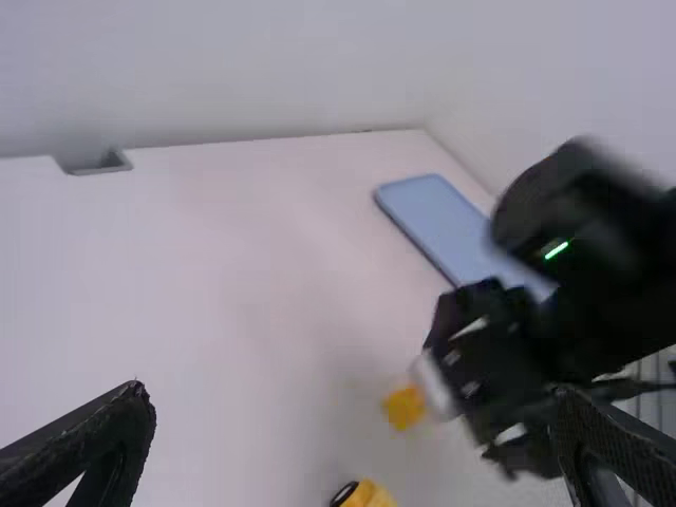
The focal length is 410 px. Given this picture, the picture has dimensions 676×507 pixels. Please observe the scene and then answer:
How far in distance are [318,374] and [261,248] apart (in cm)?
15.3

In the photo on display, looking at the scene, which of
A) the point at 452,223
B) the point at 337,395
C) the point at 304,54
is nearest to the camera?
the point at 337,395

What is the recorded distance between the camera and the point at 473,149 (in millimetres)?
968

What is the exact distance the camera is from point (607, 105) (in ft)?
2.586

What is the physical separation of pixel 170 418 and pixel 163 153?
0.306 m

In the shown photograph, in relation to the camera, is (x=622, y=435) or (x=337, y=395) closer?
(x=622, y=435)

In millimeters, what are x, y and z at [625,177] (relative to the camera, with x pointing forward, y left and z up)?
(190, -130, 37)

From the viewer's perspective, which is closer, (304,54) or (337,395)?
(337,395)

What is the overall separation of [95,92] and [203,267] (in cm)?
20.3

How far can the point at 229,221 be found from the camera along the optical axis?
1.493 feet

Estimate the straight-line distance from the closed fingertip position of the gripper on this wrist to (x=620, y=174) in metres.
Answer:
0.174

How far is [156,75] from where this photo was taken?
17.05 inches

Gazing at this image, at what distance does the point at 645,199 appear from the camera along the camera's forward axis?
19.0 centimetres

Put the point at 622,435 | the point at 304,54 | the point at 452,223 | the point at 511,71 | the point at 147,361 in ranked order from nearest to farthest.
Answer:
the point at 622,435 → the point at 147,361 → the point at 304,54 → the point at 452,223 → the point at 511,71

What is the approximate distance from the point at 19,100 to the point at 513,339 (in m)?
0.448

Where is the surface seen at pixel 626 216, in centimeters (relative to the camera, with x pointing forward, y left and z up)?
(19.1, -13.1, 1.9)

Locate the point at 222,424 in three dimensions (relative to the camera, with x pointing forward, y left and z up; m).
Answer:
(0.310, 0.094, -0.126)

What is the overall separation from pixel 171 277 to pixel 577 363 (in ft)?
1.066

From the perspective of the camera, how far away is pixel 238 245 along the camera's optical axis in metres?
0.438

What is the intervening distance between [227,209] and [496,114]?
69.2cm

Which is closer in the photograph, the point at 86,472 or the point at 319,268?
the point at 86,472

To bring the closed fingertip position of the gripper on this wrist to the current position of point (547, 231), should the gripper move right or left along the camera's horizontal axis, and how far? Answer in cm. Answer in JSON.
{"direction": "right", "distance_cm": 9.6}

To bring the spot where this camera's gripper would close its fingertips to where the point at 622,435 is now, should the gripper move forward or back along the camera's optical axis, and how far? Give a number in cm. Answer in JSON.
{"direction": "back", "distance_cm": 2.5}

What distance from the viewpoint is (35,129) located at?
0.386 m

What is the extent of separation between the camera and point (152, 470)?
0.875 ft

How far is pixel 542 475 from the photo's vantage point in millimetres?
264

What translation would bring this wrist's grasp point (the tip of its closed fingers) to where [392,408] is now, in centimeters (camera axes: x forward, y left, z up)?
(30.1, -4.3, -11.1)
